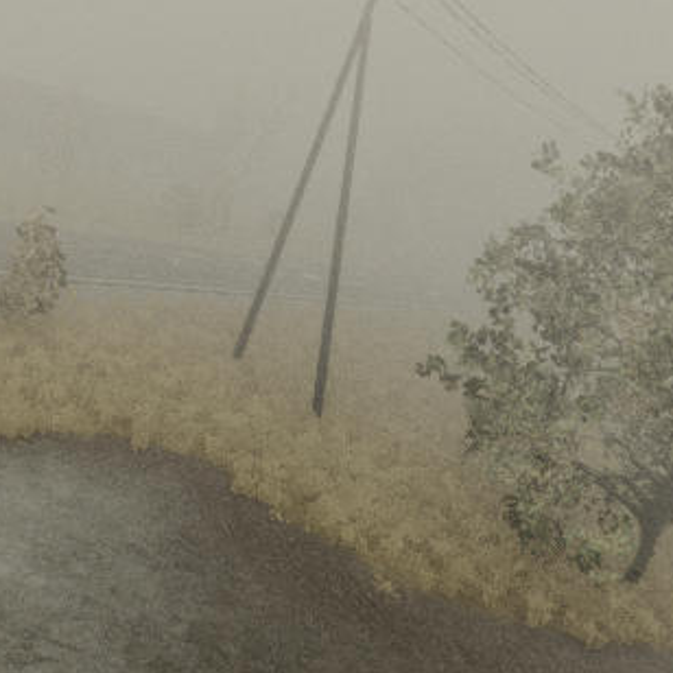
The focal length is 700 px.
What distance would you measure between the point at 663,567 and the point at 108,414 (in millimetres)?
13043

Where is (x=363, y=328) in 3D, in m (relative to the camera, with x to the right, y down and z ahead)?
(0.95, -0.47, 30.78)

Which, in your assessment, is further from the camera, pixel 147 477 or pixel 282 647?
pixel 147 477

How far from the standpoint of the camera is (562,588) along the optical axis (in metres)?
15.5

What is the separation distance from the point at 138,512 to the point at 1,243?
15142 millimetres

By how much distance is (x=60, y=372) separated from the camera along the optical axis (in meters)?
16.1

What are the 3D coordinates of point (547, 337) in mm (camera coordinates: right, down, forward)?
(3741, -91, 14087)

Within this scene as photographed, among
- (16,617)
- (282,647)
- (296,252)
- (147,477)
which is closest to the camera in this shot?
(16,617)

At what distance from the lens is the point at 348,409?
20516mm

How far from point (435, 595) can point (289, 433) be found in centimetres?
480

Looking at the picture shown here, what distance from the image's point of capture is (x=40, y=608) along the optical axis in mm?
9726

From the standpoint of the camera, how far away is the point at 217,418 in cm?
1643

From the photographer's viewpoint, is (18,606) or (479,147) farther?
(479,147)

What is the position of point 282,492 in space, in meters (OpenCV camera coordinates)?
(-1.25, 3.21, 15.39)

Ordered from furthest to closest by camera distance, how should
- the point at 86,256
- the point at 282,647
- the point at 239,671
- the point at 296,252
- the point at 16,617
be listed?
the point at 296,252 → the point at 86,256 → the point at 282,647 → the point at 239,671 → the point at 16,617

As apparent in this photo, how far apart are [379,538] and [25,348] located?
9.44 metres

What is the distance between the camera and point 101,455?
13928mm

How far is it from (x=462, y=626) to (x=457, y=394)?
1302 centimetres

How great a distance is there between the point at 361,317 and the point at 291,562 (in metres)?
20.8

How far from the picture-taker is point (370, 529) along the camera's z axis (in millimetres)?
14830

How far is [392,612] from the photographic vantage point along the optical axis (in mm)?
13055

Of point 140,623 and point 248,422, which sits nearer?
point 140,623
